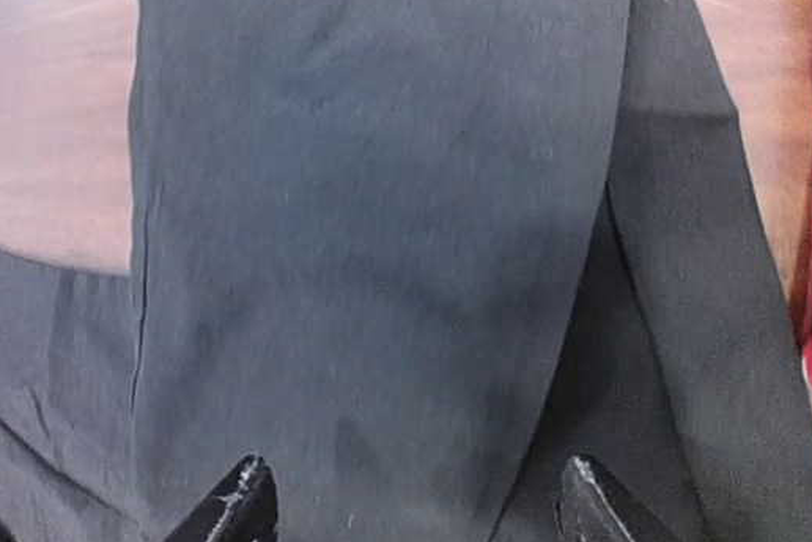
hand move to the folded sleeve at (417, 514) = 0.1 cm to the right, 3.7 cm down, 1.8 cm forward
